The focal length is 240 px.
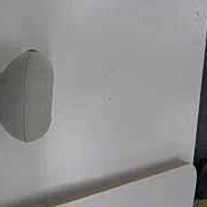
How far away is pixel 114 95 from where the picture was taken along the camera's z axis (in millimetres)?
324

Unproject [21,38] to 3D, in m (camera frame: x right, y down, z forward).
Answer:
(-0.081, -0.065, 0.229)

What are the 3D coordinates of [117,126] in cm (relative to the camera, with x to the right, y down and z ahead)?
(1.8, 3.1, 33.5)

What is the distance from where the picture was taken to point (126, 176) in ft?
1.180

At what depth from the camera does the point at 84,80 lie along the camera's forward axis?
288 millimetres

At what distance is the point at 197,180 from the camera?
6.817 feet

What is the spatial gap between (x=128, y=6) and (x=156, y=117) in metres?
0.166

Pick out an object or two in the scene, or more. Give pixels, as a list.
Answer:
- scanner (30, 96)

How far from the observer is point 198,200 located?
2.153 meters

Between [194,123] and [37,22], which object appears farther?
[194,123]

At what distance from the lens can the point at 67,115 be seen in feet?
0.913

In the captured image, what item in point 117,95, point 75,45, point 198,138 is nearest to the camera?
point 75,45

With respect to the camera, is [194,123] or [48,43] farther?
[194,123]

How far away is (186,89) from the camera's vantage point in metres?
0.434

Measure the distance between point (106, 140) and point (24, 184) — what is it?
0.396 feet

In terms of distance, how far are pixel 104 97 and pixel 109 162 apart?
0.088 m

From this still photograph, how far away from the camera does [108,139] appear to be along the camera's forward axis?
32.6cm

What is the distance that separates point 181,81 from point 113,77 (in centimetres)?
15.1
